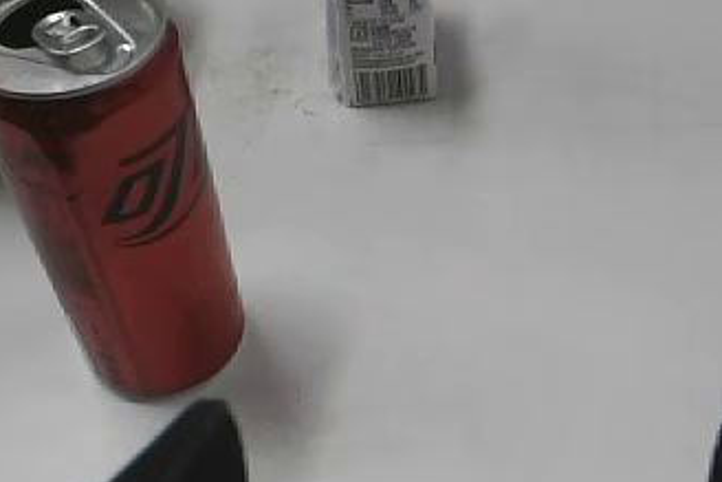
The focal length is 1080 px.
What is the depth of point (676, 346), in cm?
40.0
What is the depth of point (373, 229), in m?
0.43
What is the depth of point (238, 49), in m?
0.51
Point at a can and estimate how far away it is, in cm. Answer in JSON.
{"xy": [64, 47], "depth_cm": 28.0}
